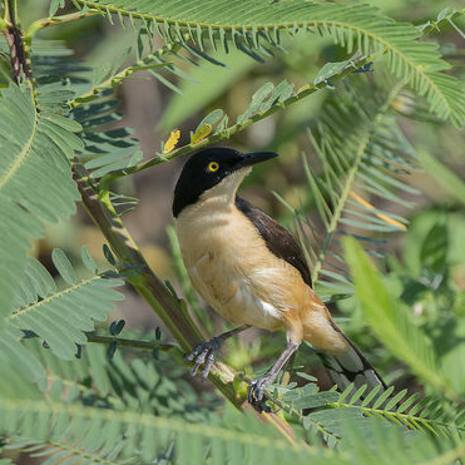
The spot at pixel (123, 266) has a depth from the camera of 46 centimeters.
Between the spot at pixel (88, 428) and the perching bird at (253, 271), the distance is 25 centimeters.
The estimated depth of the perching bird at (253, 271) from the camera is 65 centimeters.
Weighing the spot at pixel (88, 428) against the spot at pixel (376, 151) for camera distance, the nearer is the spot at pixel (88, 428).
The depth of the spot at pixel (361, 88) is 58 centimeters.
